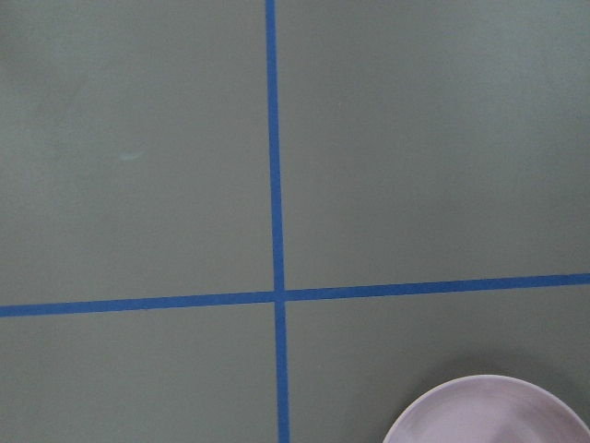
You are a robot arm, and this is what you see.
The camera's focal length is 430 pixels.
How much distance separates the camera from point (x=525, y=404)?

approximately 37.2 cm

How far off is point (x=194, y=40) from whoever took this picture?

approximately 43.7 cm

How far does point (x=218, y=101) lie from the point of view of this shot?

approximately 42.7 cm

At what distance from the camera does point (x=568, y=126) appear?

approximately 42.3 cm

